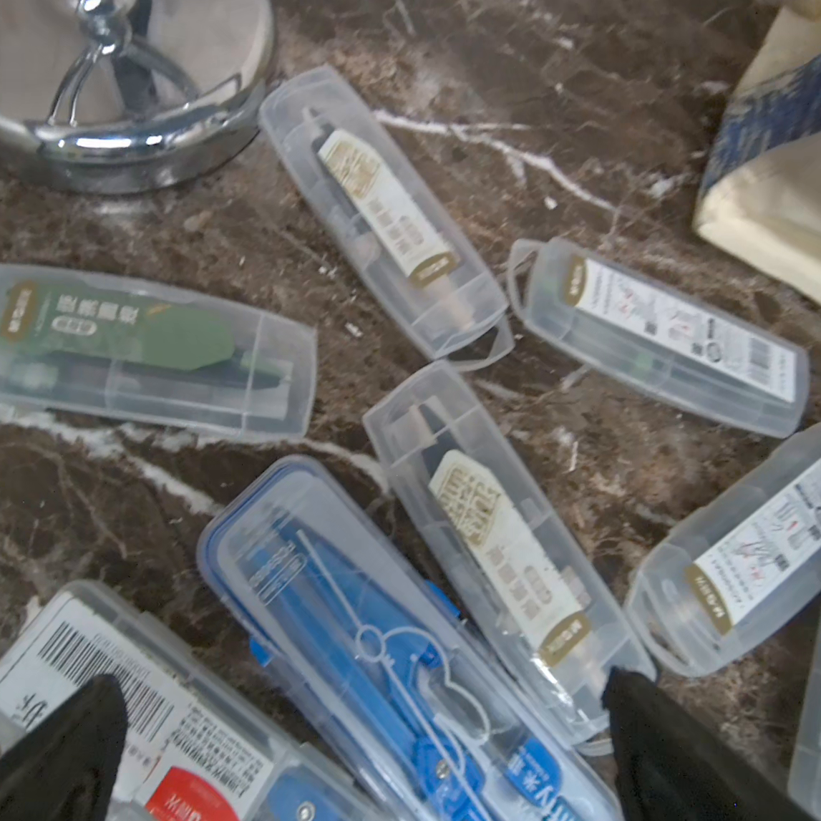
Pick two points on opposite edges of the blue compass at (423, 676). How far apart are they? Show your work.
Real size ≈ 5.3 cm
Edge pixels: (338, 753), (471, 634)
Size in pixels = sqrt((471 - 338)^2 + (753 - 634)^2) = 178 px
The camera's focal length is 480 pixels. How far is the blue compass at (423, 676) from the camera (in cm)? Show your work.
Distance from the camera = focal length * real size / size in pixels = 480 * 5.3 / 178 = 14.3 cm
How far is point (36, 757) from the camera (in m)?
0.072
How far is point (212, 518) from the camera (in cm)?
16.7
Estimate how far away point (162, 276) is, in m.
0.187
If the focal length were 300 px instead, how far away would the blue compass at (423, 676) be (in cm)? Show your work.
Distance from the camera = focal length * real size / size in pixels = 300 * 5.3 / 178 = 8.9 cm
